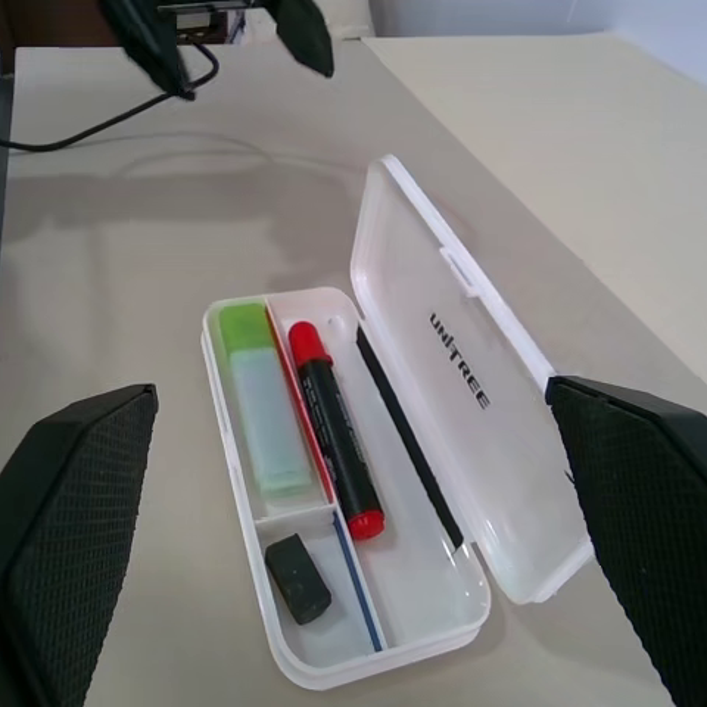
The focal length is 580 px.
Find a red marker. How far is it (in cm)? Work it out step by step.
Pixel: (329, 416)
Endpoints: (317, 436), (351, 424)
Span in pixels = √((351 - 317)² + (436 - 424)²) = 36 px
Actual span ≈ 1.8 cm
Distance = focal length × actual span / span in pixels = 580 × 1.8 / 36 = 29.0 cm
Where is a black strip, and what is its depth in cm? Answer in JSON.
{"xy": [417, 457], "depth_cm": 27.8}
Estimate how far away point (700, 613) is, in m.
0.064
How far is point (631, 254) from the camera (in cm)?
43.0
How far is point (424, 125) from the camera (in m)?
0.552
